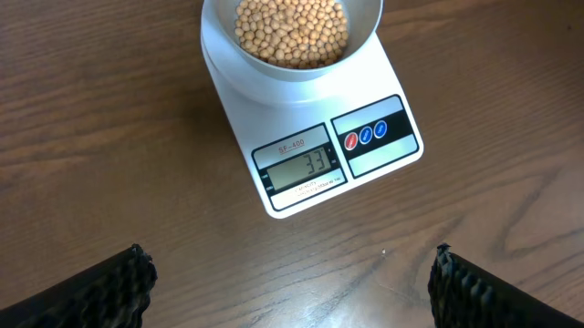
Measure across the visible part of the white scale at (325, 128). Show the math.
True size: about 15.0 cm
Opposite edges: (228, 116), (384, 53)
Apparent size = sqrt((384 - 228)^2 + (116 - 53)^2) = 168 px
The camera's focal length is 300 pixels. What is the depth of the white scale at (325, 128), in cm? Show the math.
Distance from the camera = focal length * true size / apparent size = 300 * 15.0 / 168 = 26.8 cm
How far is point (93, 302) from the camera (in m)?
0.072
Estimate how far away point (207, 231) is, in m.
0.253
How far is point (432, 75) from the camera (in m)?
0.293
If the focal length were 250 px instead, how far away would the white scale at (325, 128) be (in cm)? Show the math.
Distance from the camera = focal length * true size / apparent size = 250 * 15.0 / 168 = 22.3 cm
